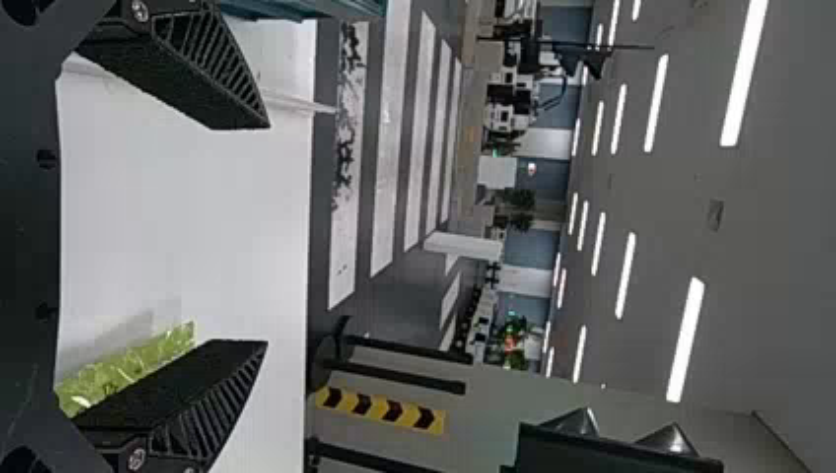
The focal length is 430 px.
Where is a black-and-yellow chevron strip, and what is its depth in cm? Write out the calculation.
Location: (401, 414)
Opposite edges: (316, 395), (445, 424)
Apparent size = √((445 - 316)² + (424 - 395)²) = 132 px
Actual size ≈ 78.2 cm
Distance from the camera = focal length × actual size / apparent size = 430 × 78.2 / 132 = 254.7 cm
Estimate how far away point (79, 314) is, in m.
0.329
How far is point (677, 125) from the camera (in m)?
4.857
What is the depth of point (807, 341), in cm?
233.0
